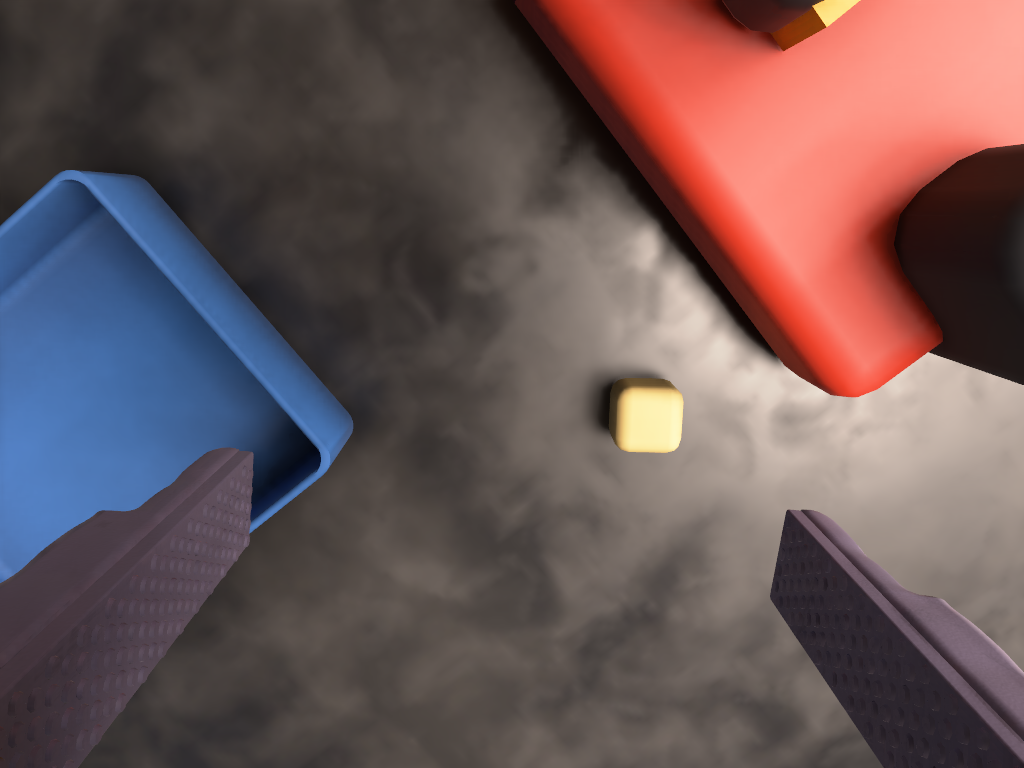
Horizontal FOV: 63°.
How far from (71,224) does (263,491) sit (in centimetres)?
12.4

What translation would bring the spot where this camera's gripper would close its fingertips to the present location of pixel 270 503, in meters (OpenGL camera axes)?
(-0.088, -0.008, -0.096)

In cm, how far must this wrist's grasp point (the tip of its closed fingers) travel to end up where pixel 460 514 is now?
14.5

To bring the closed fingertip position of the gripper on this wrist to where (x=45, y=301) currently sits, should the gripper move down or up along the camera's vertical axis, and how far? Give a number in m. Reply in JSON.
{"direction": "up", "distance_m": 0.067}

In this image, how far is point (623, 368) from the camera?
1.101 feet

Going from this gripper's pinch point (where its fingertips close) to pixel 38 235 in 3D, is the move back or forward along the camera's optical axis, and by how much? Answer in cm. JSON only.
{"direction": "forward", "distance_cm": 9.1}

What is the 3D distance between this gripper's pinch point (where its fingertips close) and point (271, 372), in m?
0.128

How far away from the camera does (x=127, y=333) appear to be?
328 mm

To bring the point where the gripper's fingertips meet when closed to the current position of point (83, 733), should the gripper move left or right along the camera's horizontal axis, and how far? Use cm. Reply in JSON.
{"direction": "left", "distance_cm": 6.4}

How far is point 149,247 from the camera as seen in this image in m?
0.276

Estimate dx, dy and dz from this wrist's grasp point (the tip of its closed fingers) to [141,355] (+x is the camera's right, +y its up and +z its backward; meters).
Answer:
(-0.147, 0.046, -0.124)

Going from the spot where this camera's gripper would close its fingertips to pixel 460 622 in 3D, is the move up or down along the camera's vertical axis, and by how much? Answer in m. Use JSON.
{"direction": "down", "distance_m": 0.067}

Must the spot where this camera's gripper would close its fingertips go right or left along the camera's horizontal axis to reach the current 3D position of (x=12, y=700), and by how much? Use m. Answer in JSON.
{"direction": "left", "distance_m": 0.062}

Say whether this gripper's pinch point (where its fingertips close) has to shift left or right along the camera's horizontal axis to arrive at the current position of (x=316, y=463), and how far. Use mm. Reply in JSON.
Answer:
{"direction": "left", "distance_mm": 73}

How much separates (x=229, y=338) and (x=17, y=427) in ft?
0.395

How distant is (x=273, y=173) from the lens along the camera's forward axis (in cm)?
31.9

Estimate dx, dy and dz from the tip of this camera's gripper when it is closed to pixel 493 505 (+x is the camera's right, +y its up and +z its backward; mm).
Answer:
(-9, -15, -142)

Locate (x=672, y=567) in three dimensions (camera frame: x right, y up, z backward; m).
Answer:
(0.068, -0.077, -0.353)

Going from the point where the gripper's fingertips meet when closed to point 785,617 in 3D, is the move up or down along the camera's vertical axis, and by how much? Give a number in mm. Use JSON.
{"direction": "down", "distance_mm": 20}

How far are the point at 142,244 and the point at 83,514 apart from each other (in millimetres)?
132
